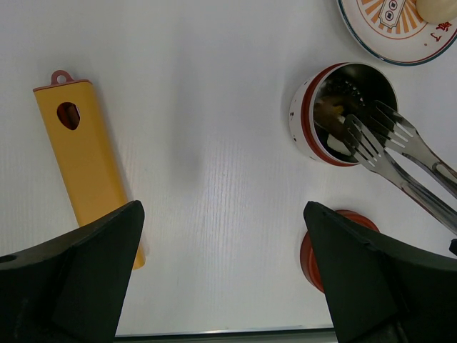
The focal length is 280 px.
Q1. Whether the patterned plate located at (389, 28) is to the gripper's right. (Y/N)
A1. Y

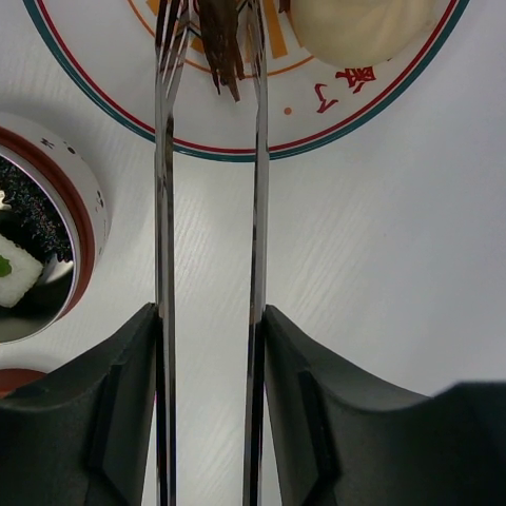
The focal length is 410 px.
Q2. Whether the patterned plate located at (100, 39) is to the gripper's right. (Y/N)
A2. N

